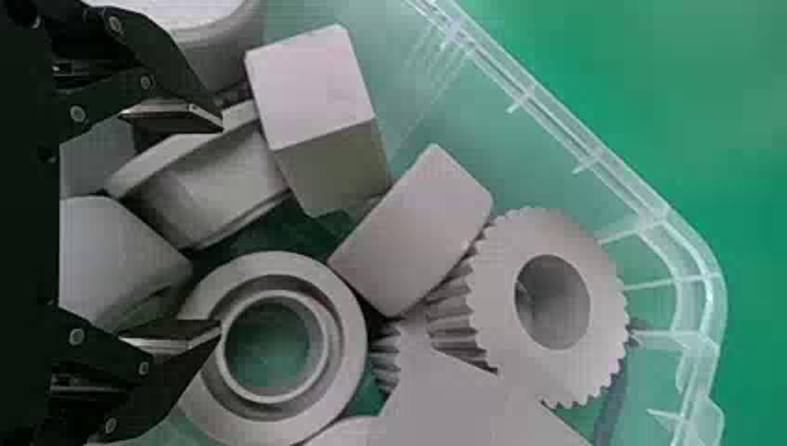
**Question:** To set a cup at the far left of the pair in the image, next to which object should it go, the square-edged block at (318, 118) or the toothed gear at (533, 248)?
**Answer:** The square-edged block

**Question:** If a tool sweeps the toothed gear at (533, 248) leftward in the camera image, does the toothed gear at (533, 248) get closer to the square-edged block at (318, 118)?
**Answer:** Yes

